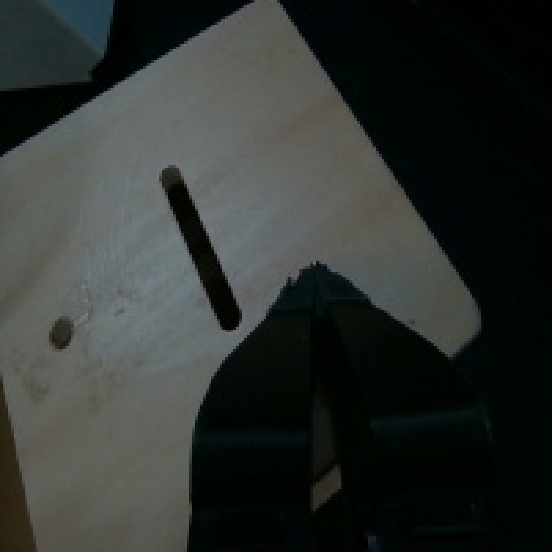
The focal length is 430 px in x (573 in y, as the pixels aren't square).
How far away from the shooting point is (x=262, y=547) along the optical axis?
0.070 metres

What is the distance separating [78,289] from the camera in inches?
5.98

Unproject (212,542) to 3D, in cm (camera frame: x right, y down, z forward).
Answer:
(-1.0, 3.2, 7.1)

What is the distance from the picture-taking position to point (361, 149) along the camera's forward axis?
158 millimetres

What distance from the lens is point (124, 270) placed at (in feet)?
0.500

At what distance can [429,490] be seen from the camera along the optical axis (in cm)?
7.2

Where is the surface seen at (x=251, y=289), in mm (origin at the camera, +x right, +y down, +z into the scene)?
(-8, 3, 146)

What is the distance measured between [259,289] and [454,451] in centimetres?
8.4

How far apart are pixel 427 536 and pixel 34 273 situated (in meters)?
0.143

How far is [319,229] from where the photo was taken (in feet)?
0.494

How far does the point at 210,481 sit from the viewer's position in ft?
0.237

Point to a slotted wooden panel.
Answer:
(179, 226)

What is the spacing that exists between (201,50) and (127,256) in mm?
74

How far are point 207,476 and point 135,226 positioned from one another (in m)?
0.101

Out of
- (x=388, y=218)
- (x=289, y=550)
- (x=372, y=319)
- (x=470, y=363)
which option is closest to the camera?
(x=289, y=550)

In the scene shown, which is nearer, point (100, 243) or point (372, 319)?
point (372, 319)

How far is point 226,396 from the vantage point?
0.268 ft

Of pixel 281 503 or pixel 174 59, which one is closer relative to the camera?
pixel 281 503
